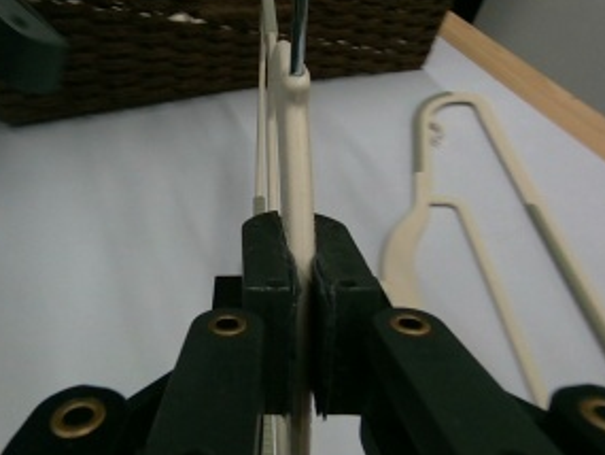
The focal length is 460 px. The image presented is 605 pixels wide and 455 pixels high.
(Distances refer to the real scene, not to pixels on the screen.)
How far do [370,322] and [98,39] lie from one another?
0.990ft

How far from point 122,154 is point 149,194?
46 millimetres

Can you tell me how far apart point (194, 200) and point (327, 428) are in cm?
15.8

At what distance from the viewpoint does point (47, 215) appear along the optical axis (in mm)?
267

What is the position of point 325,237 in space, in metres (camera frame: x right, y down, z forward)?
(0.004, 0.002, 0.095)

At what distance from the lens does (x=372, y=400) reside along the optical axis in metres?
0.08

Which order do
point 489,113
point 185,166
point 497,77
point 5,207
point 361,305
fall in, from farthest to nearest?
point 497,77 → point 489,113 → point 185,166 → point 5,207 → point 361,305

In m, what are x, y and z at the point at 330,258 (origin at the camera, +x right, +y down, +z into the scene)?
(0.005, 0.006, 0.086)

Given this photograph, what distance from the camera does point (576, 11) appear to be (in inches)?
52.02

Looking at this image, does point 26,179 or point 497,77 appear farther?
point 497,77

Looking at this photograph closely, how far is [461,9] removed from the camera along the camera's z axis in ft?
4.56

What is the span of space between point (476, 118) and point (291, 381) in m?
0.38

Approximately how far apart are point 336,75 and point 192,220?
207 mm

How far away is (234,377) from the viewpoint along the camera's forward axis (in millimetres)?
59

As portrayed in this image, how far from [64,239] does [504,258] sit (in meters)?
0.27

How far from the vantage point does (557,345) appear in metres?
0.27

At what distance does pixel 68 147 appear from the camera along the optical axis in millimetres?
308

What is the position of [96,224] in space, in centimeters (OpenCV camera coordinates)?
(-12.5, -0.2, 26.8)

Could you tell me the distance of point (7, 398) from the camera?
0.20 m

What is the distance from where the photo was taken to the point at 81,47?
29.5 cm

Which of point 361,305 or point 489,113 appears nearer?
point 361,305

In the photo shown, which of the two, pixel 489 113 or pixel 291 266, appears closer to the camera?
pixel 291 266

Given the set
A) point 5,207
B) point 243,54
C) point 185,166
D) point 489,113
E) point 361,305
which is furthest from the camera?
point 489,113
